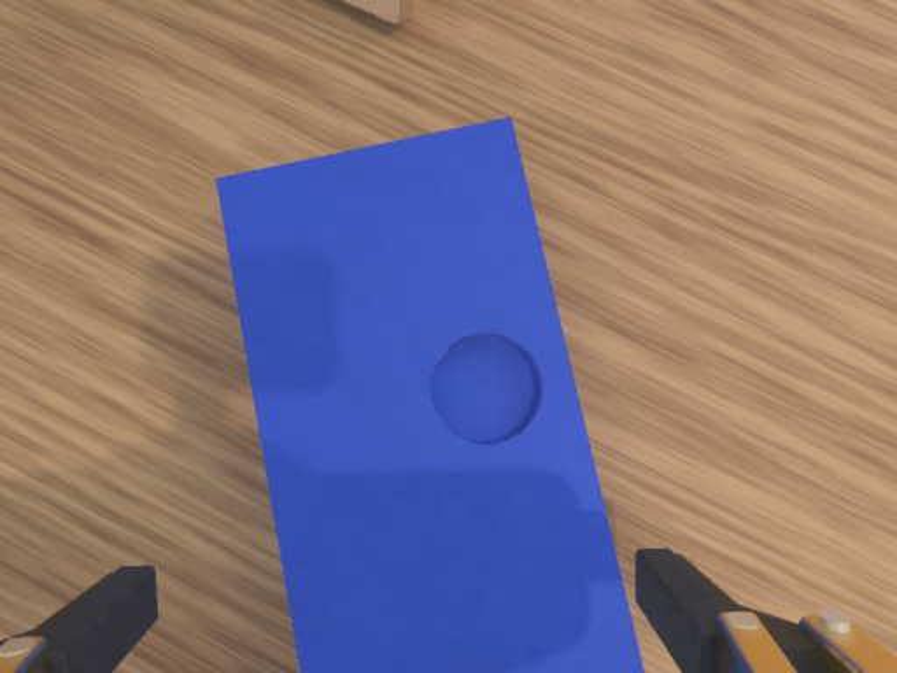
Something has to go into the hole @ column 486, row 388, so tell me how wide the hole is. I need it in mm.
30 mm
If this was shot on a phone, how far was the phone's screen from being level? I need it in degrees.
7 degrees
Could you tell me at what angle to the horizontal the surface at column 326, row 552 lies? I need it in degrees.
0 degrees
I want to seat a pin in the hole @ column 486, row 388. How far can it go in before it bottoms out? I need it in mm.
6 mm
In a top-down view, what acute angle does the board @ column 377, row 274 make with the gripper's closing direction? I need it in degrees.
80 degrees
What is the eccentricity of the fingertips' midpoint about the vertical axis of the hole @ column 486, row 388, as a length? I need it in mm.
48 mm
